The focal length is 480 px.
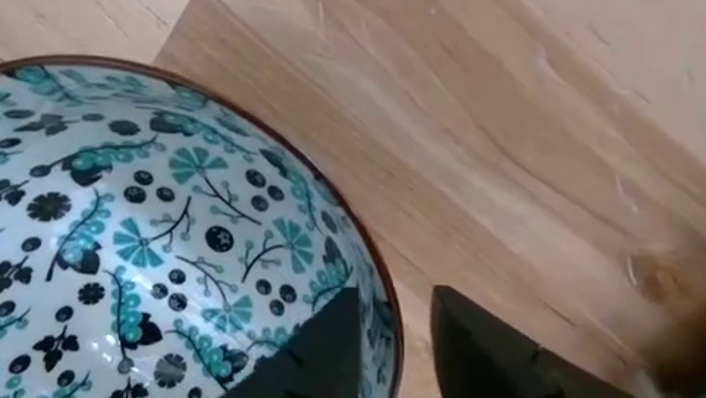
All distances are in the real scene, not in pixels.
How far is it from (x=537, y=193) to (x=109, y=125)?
0.403 feet

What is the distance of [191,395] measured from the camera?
0.481ft

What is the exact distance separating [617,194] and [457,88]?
0.190 ft

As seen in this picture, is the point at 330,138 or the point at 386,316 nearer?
the point at 386,316

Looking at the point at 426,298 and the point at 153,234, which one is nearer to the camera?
the point at 153,234

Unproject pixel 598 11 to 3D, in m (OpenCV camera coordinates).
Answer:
(0.063, -0.048, 0.122)

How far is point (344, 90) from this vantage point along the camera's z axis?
5.52 inches

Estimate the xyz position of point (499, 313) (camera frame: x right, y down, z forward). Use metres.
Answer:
(0.052, 0.041, 0.164)

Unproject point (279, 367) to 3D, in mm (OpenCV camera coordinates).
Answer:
(-10, 24, 65)

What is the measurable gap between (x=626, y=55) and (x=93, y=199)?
0.152 metres

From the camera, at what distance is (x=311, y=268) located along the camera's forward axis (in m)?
0.138

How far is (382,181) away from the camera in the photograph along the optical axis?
15.1 cm

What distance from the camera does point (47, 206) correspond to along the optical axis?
0.430 feet

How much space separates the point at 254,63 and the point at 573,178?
10.1 cm

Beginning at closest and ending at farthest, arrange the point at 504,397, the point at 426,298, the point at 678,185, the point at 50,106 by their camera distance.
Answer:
the point at 504,397, the point at 50,106, the point at 678,185, the point at 426,298

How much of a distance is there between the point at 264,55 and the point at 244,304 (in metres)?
0.077

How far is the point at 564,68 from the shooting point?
128 millimetres

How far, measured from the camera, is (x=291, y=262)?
0.141m

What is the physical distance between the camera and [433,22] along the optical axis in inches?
5.07

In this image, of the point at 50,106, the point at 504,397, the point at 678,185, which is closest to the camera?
the point at 504,397

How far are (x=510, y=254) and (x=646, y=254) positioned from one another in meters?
0.042

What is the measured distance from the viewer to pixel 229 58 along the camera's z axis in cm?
14.2

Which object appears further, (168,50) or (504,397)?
(168,50)
